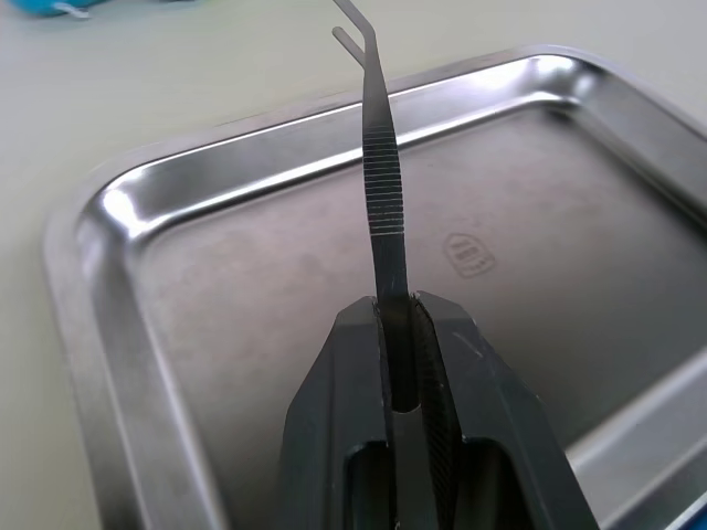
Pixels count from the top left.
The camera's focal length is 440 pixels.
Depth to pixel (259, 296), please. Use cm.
16.4 cm
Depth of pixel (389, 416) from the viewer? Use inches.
2.5 in
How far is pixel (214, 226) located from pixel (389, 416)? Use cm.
14.3 cm
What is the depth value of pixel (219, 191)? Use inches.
7.4 in
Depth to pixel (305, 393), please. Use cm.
6.6 cm
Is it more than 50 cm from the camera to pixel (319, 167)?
nope
